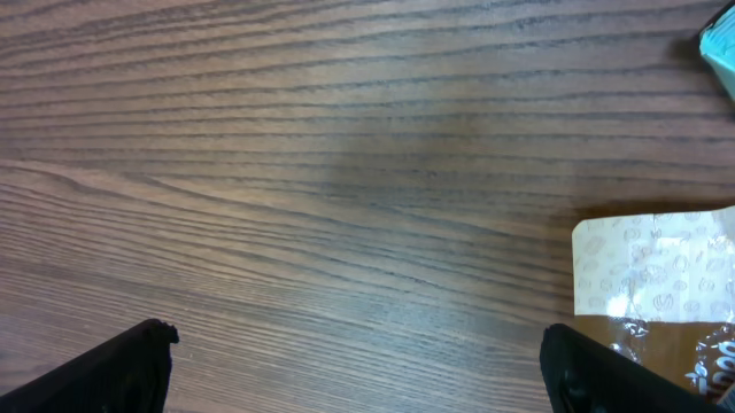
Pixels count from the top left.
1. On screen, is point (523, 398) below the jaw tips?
Yes.
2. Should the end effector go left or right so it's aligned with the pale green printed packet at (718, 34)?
Right, judging by the image.
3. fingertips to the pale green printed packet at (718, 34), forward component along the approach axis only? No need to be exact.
Looks like 7 centimetres.
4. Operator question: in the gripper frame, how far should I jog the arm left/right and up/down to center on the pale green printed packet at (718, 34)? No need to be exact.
Shift 12 centimetres to the right and 7 centimetres up.
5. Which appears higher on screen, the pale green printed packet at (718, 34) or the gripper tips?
The pale green printed packet at (718, 34) is higher in the photo.
